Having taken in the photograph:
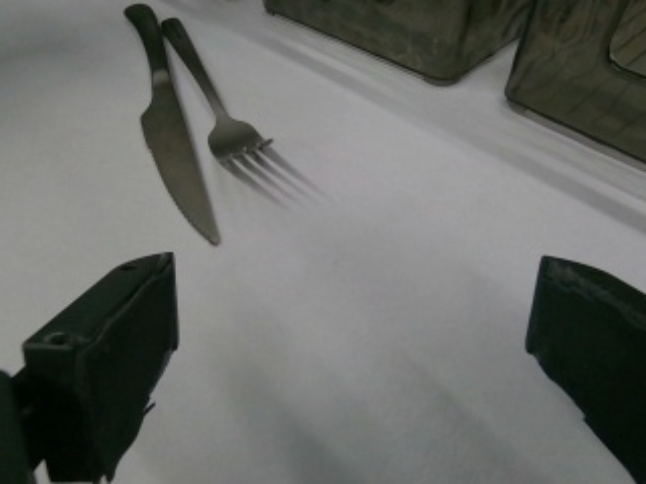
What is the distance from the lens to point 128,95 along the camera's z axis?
0.24m

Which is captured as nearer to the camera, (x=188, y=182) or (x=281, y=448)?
(x=281, y=448)

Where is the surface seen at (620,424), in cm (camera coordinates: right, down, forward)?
(4.8, 2.9, 7.1)

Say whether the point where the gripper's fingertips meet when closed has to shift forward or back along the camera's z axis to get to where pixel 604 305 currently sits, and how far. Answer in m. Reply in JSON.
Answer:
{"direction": "back", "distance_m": 0.038}

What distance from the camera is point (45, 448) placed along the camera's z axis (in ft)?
0.19

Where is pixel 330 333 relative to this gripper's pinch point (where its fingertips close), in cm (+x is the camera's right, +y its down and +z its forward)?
(-0.3, 2.2, 2.6)

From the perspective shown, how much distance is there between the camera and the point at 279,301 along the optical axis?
148 millimetres

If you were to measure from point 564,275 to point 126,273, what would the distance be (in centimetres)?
8.1

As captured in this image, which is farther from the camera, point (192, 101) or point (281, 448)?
point (192, 101)

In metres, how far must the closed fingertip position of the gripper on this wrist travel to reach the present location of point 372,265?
0.04

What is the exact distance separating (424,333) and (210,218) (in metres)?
0.09

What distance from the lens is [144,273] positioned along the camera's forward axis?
0.08m

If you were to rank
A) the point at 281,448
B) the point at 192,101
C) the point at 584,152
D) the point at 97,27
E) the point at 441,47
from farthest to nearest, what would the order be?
the point at 97,27 > the point at 192,101 > the point at 441,47 > the point at 584,152 > the point at 281,448

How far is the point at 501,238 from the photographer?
15.8 cm

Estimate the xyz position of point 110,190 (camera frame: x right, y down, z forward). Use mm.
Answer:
(-94, -23, 189)

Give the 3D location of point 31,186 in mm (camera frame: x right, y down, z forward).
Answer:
(-134, -25, 195)

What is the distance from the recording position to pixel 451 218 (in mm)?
165

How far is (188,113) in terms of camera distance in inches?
8.62

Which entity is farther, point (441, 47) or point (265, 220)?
point (441, 47)

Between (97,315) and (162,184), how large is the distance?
134 millimetres

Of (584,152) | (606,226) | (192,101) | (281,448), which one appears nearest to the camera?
(281,448)

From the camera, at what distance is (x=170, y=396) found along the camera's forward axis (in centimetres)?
12.9

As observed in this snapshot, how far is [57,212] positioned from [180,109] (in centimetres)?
7.7

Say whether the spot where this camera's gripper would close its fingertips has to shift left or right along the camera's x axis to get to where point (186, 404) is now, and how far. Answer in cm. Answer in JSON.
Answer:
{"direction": "left", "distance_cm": 4.5}

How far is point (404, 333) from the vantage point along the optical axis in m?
0.14

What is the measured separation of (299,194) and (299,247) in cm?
2.7

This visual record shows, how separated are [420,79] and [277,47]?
0.09 meters
